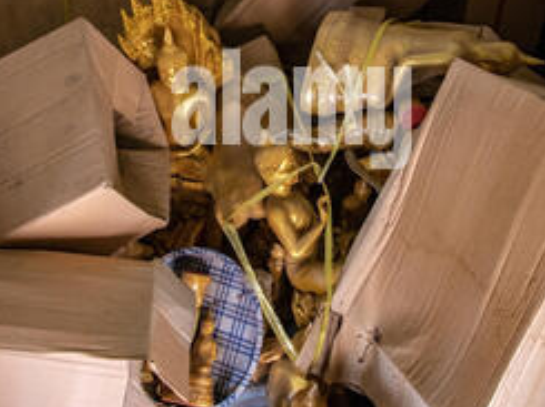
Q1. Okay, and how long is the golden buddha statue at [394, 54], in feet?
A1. 1.3

